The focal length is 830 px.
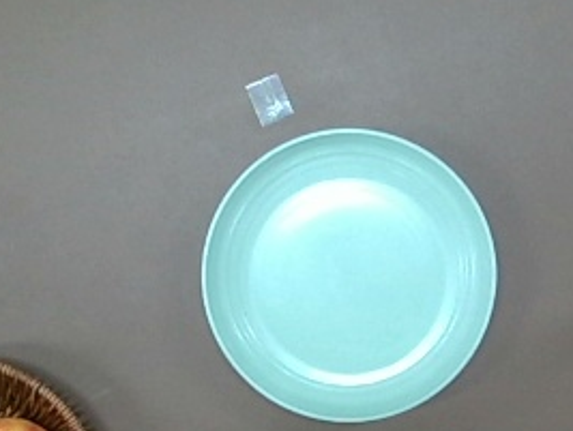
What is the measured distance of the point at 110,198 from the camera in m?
0.592

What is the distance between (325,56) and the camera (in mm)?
587

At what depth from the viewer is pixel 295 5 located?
58.9cm

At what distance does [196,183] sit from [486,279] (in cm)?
21.0

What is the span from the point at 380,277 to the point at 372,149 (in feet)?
0.289

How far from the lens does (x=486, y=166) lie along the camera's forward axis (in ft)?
1.898

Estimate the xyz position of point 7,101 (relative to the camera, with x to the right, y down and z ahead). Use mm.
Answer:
(-192, -76, 598)

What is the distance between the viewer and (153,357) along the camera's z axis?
0.588m

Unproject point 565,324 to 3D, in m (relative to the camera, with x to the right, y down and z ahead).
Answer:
(0.196, 0.077, 0.572)

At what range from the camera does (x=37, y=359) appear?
0.592 metres

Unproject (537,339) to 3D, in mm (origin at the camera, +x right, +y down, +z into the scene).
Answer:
(177, 87, 573)

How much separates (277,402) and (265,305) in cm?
6.8

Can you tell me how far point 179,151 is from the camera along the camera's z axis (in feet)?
1.938

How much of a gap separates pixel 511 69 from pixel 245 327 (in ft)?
0.831

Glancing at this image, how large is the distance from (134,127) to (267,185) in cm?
10.2

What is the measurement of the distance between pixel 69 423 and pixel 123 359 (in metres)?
0.060

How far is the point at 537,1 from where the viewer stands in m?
0.580

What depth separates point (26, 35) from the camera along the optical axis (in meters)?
0.599
